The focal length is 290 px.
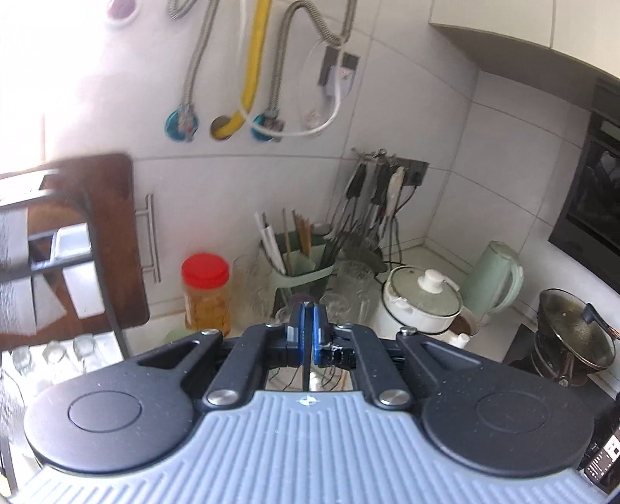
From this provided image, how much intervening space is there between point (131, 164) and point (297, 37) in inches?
14.60

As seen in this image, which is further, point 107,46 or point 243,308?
point 243,308

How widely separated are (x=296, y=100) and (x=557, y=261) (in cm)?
101.5

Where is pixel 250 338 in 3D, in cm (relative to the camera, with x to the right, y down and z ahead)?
(-1.9, 3.1, 9.1)

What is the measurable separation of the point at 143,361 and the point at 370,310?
0.63 metres

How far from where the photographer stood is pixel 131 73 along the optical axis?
0.32 meters

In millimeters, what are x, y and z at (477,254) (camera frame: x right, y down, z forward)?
(680, 40, 1034)

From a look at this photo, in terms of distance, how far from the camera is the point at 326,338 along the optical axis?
100 mm

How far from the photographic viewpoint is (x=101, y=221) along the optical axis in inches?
14.42

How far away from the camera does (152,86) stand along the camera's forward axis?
0.35m

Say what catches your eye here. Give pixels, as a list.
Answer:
- thin dark stick (307, 372)

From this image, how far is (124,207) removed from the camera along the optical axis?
38.8 centimetres

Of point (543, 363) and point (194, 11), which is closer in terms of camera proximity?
point (194, 11)

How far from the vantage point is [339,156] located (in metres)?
0.67

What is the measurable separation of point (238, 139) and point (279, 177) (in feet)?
0.43

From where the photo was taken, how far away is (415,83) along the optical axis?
0.69 m

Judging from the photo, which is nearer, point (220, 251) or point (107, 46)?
point (107, 46)

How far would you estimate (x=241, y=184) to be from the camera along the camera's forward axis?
548 mm
